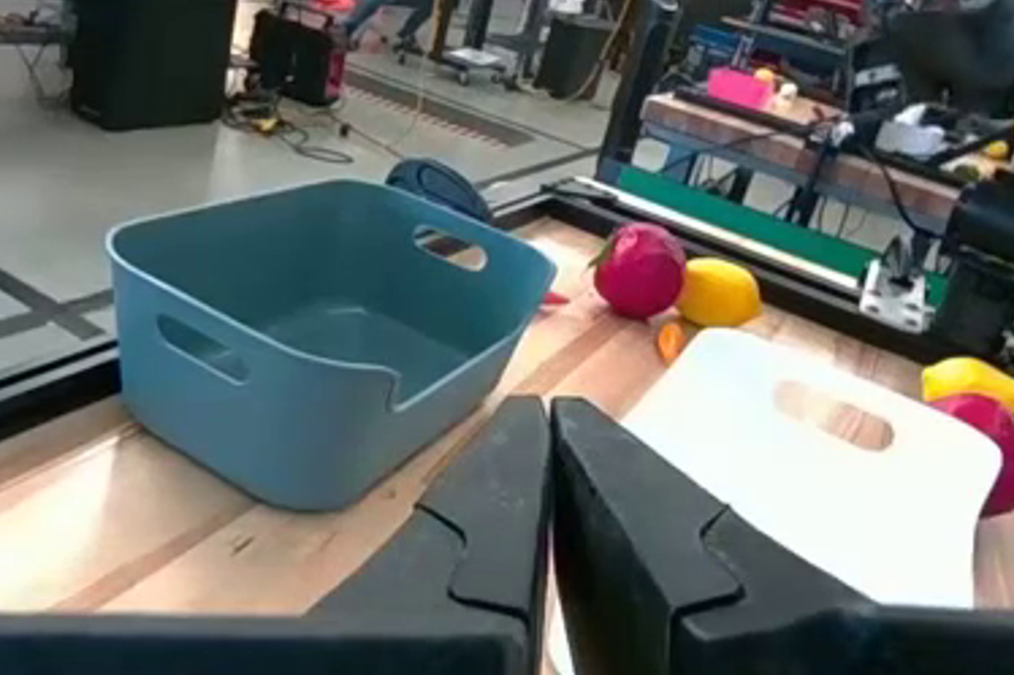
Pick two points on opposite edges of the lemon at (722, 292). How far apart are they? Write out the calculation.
Real size ≈ 5.6 cm
Opposite edges: (681, 292), (757, 292)
Size in the image = 757 - 681 = 76 px
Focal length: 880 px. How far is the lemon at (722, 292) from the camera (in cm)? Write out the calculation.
Distance from the camera = focal length * real size / size in the image = 880 * 5.6 / 76 = 64.8 cm
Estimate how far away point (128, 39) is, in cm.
346.3
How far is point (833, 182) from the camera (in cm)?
175.6
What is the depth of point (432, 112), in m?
4.957
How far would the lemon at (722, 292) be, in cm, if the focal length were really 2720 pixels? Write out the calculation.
Distance from the camera = focal length * real size / size in the image = 2720 * 5.6 / 76 = 200.4 cm
